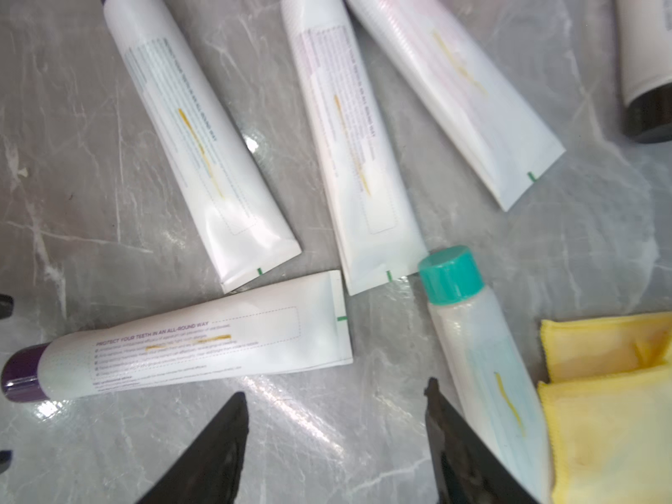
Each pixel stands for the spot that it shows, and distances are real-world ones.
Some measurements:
A straight line from the spot at (355,368) to the spot at (633,478) would be 14.6 cm long.
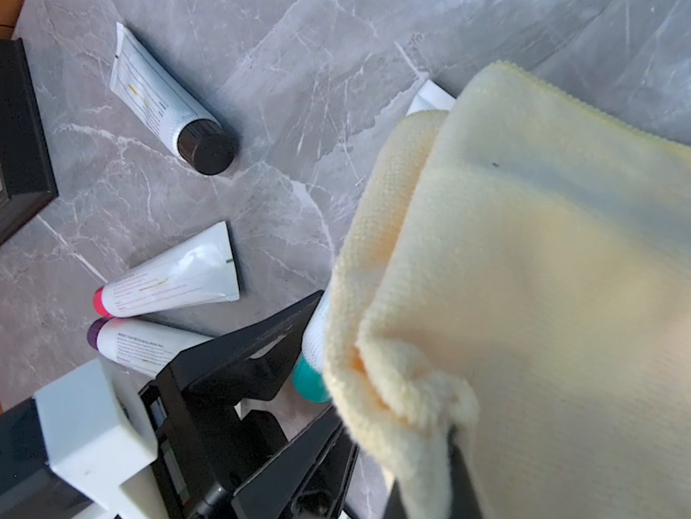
A straight line from the spot at (378,441) to the spot at (330,233) would be 18.3 cm long.
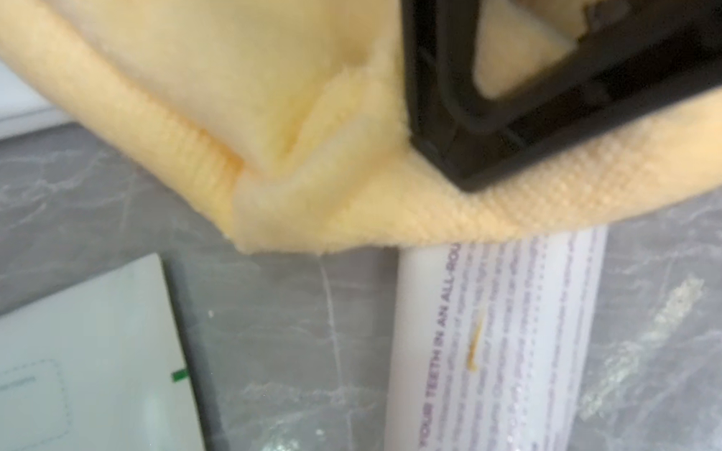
A straight line from the spot at (447,348) to the spot at (88,276) would be 9.0 cm long.
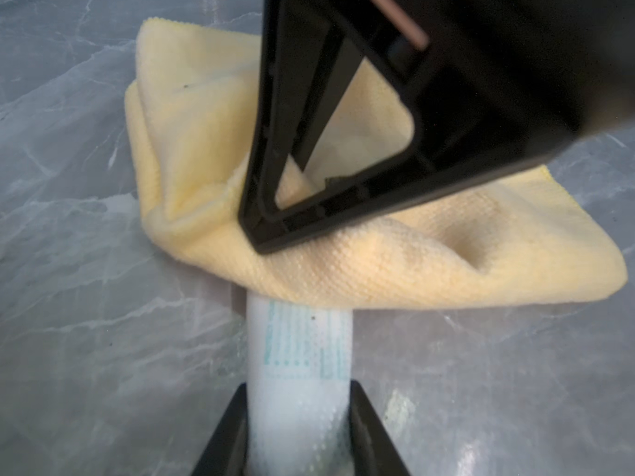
A straight line from the spot at (590,293) to the spot at (119,396) would be 16.7 cm long.
